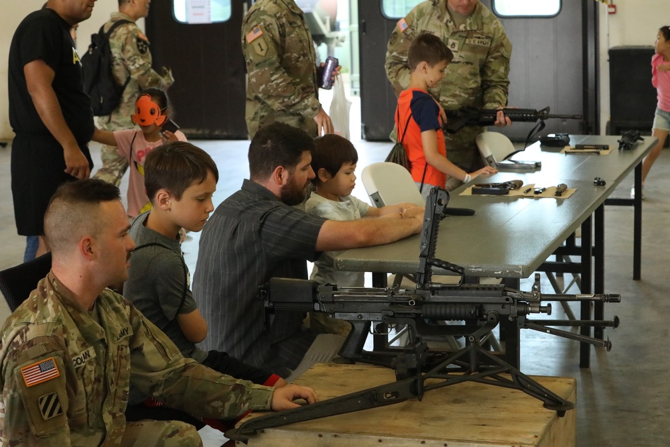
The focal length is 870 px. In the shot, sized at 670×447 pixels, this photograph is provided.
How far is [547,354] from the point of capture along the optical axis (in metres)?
4.00

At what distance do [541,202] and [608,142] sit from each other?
1.97 meters

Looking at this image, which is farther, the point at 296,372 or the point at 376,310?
the point at 296,372

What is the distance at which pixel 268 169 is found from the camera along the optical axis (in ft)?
9.04

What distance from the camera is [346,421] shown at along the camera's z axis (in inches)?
78.9

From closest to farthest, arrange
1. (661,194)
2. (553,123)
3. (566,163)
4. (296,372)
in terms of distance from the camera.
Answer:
(296,372)
(566,163)
(661,194)
(553,123)

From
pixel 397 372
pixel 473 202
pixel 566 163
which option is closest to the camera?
pixel 397 372

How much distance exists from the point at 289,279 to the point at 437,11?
346cm

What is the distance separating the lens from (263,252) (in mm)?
2590

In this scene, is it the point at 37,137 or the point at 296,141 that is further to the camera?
the point at 37,137

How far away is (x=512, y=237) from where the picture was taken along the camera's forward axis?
9.37ft

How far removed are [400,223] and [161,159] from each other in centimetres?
84

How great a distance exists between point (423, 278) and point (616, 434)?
4.89 feet

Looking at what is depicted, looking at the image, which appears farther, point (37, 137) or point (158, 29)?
point (158, 29)

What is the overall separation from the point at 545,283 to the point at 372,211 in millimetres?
2089

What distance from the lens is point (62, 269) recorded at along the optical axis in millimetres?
1833

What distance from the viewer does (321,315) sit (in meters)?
2.91

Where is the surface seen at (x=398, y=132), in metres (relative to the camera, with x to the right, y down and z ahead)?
(0.34, -0.48, 4.59)

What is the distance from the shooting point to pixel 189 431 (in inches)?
80.5

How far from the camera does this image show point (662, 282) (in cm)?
500

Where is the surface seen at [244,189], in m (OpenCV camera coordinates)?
(-0.28, -0.11, 2.73)

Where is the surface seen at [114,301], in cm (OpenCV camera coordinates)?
(-50, 18, 197)

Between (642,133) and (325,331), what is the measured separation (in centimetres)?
719
